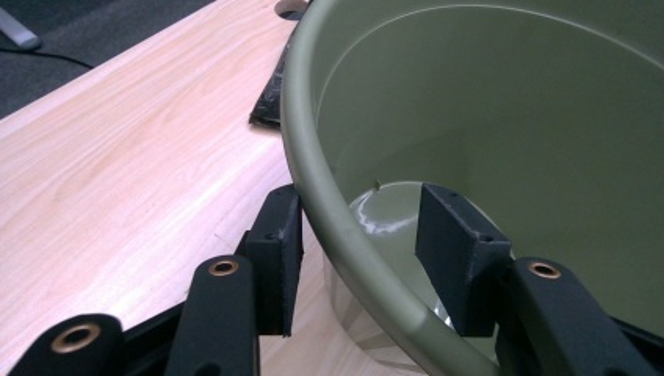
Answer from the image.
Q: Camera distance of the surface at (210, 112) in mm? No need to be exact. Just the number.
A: 343
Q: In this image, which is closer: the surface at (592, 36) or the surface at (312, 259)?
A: surface at (592, 36)
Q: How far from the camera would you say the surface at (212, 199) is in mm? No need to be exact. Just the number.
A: 295
